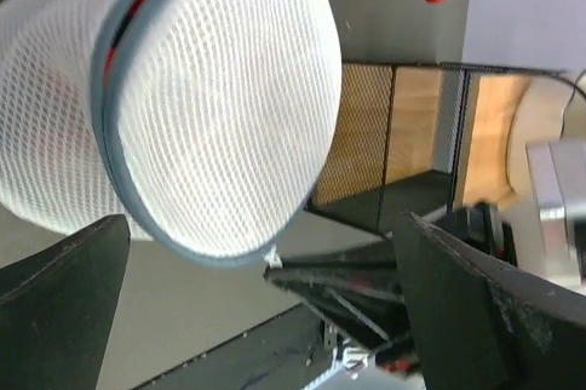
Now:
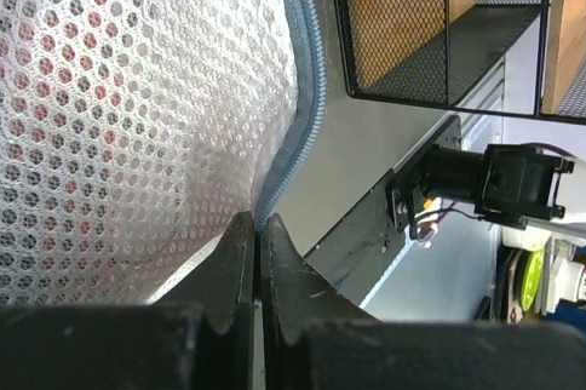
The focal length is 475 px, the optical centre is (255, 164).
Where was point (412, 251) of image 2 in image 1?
[337, 376]
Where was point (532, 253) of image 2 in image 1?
out of view
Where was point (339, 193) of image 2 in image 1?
[276, 292]
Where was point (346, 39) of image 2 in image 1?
hidden
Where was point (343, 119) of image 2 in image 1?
[293, 227]
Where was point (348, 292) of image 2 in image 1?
out of view
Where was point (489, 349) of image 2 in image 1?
on the gripper
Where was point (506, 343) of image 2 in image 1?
on the gripper
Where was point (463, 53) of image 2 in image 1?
[406, 200]
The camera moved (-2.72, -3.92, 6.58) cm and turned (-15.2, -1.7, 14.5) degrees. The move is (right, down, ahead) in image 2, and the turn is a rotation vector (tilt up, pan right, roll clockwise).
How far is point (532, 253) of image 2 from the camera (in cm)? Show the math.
Match in image 1: out of view, so can't triangulate
Depth by eye ≈ 98.4 cm
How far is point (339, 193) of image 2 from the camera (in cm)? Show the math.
Match in image 1: (276, 292)
Lens distortion: small
Corrected for the turn = (276, 292) rotated by (15.2, 1.7, -14.5) degrees = (304, 154)
Parallax in y = 154 - 193 = -39 px
Pixels from centre = 154 - 164 = -10 px
Depth = (focal length * move down - pixels from centre * move ahead) / parallax = (475 * (-3.92) - (-10) * 6.58) / (-39) = (-1862 - (-65.8)) / (-39) = -1796.2 / (-39) = 46.1 cm
